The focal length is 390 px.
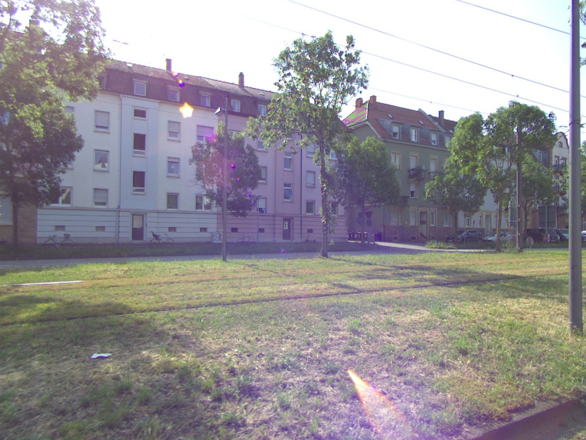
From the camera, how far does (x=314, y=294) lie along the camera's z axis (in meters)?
7.54

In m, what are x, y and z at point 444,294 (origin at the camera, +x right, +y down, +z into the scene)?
(2.88, 1.37, 7.62)

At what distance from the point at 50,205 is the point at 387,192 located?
27466 millimetres

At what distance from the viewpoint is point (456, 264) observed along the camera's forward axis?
13768 mm

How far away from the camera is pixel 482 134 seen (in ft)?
75.1

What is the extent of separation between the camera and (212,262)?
1337cm

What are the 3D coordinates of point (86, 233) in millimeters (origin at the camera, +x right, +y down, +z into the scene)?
(-16783, 1035, 30308)

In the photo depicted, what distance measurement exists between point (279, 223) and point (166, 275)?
3004 centimetres

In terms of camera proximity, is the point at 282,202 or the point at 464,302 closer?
the point at 464,302

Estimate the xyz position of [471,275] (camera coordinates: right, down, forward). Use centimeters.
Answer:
(477, 143, 1074)

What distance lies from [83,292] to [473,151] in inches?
996

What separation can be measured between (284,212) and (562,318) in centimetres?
3484

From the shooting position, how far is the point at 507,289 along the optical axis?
26.8 feet

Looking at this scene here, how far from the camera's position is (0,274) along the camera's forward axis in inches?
386

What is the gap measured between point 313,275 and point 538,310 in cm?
519

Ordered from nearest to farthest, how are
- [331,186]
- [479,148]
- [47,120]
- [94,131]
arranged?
[331,186] < [47,120] < [479,148] < [94,131]

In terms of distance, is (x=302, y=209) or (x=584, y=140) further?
(x=302, y=209)

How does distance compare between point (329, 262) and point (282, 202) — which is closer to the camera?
point (329, 262)

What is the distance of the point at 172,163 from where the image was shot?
3483 centimetres

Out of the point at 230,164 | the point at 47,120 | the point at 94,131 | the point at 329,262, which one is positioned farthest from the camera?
the point at 94,131

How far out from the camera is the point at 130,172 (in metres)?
32.1

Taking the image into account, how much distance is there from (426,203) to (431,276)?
44.8m

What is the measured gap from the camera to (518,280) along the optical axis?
974cm
